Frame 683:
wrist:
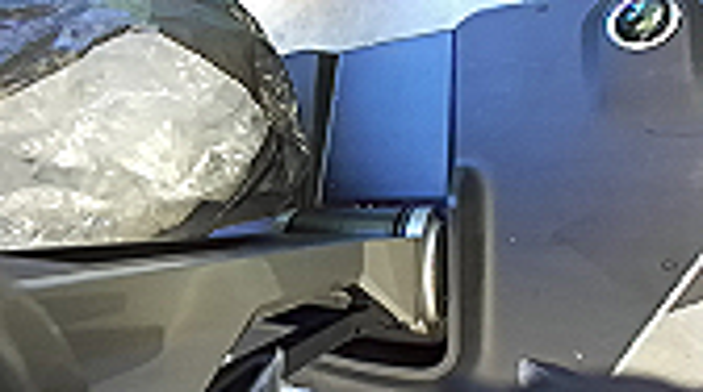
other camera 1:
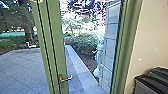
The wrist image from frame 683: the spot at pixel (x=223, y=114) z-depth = 28.7 cm
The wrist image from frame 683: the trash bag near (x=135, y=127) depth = 24.4 cm
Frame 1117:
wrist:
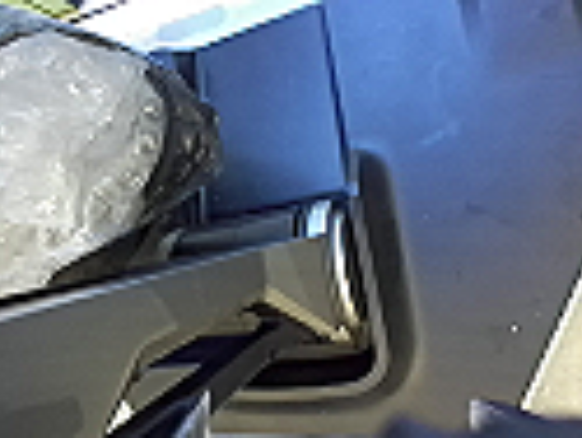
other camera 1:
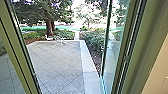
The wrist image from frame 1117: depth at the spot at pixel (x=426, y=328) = 35.9 cm
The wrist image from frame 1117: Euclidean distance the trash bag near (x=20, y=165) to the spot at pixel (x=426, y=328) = 31.4 cm
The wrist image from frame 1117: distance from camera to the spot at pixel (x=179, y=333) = 18.3 cm
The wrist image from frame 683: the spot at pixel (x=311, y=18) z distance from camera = 84.1 cm
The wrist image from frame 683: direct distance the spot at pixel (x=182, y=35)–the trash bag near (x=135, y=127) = 6.8 cm
